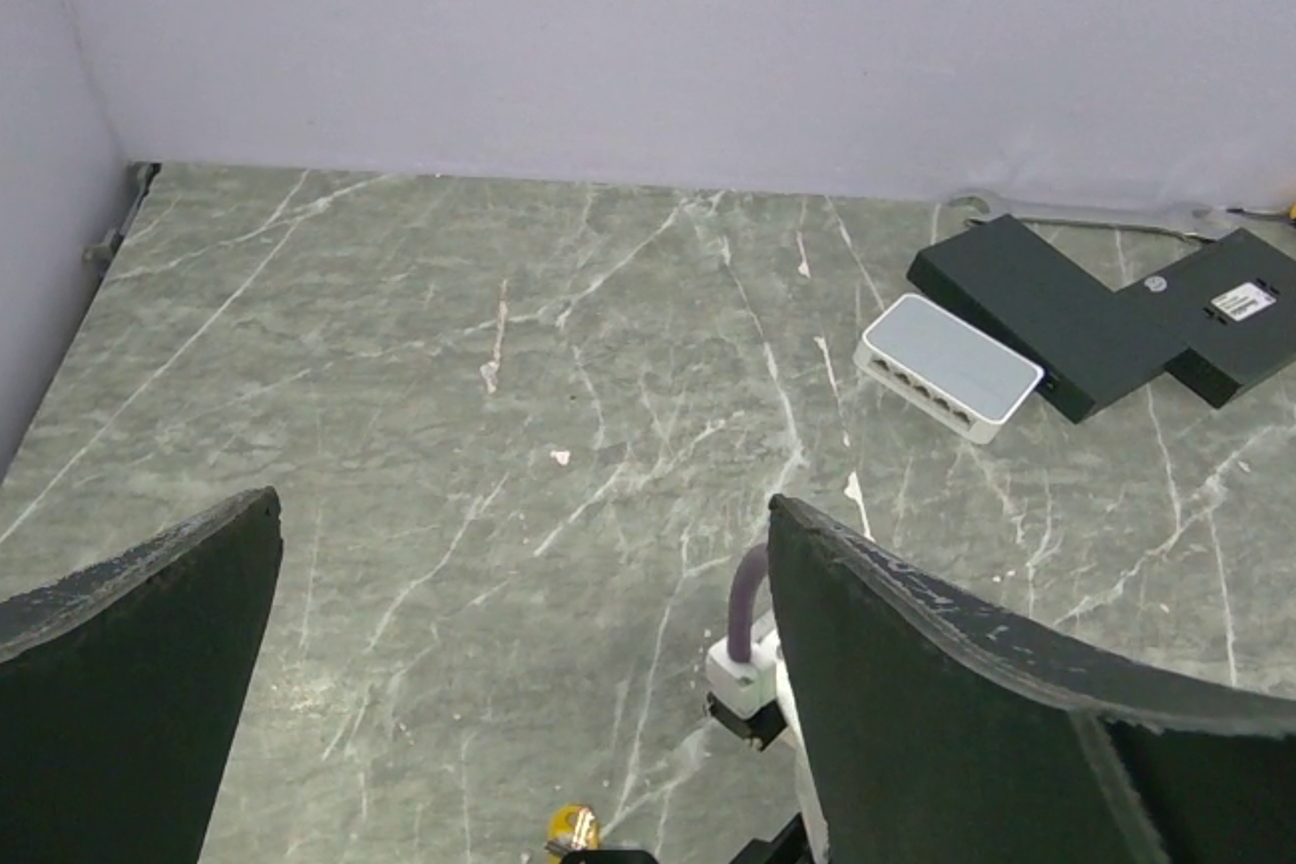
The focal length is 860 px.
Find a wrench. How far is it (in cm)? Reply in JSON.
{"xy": [1189, 221], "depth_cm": 69.3}
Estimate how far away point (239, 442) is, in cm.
51.9
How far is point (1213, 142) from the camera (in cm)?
66.7
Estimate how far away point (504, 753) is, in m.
0.414
